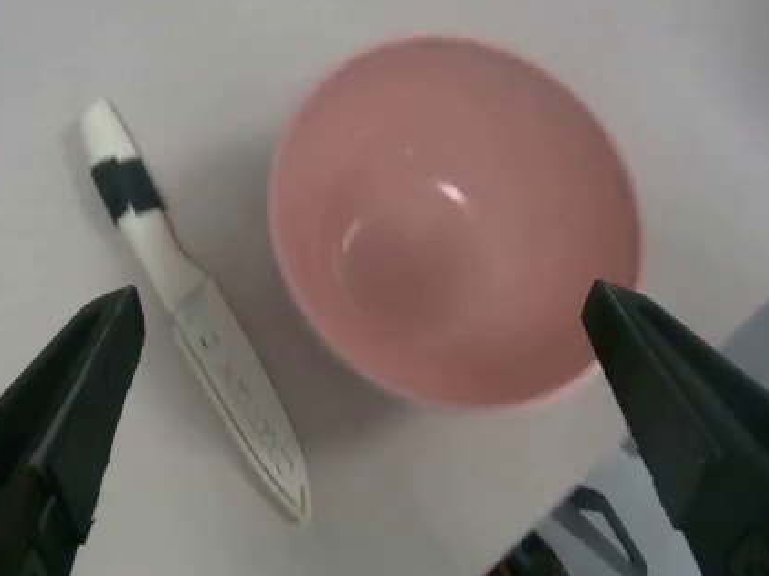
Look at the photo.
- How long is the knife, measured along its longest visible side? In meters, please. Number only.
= 0.206
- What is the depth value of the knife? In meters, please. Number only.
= 0.260
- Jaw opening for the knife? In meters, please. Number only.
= 0.026
